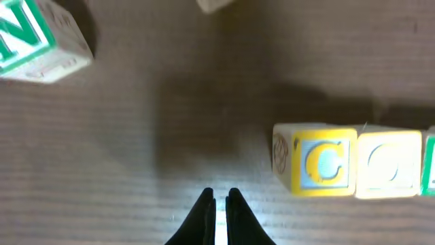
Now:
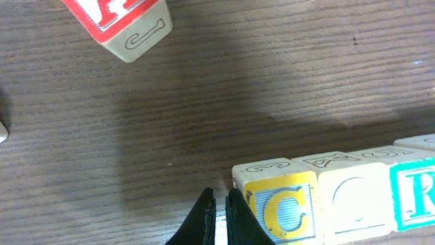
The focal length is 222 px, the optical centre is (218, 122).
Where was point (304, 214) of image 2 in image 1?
[341, 167]
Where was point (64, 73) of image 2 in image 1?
[147, 12]
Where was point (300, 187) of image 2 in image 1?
[341, 142]
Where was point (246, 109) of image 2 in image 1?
[299, 73]
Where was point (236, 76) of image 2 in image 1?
[296, 42]
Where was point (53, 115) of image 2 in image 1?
[131, 48]
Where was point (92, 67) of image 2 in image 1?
[172, 11]
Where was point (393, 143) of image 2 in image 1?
[428, 128]
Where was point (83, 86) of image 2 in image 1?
[161, 27]
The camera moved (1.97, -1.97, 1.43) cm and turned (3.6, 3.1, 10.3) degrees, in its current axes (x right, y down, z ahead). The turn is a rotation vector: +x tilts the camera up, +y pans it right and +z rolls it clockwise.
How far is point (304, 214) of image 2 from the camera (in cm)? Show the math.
Same point in image 1: (341, 167)
Lens distortion: small
Corrected for the turn = (341, 167) rotated by (-3.6, -3.1, -10.3) degrees = (334, 159)
Parallax in y = 159 - 214 = -55 px
Pixels from centre = 159 - 122 = 37 px
Depth = (focal length * move down - pixels from centre * move ahead) / parallax = (222 * (-1.97) - 37 * 1.43) / (-55) = (-437.34 - 52.91) / (-55) = -490.25 / (-55) = 8.9 cm
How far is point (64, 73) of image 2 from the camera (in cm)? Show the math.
Same point in image 1: (147, 12)
Lens distortion: small
Corrected for the turn = (147, 12) rotated by (-3.6, -3.1, -10.3) degrees = (118, 42)
Parallax in x = 118 - 64 = 54 px
Pixels from centre = 118 - 218 = -100 px
Depth = (focal length * move right - pixels from centre * move ahead) / parallax = (222 * 1.97 - (-100) * 1.43) / 54 = (437.34 - (-143)) / 54 = 580.34 / 54 = 10.7 cm
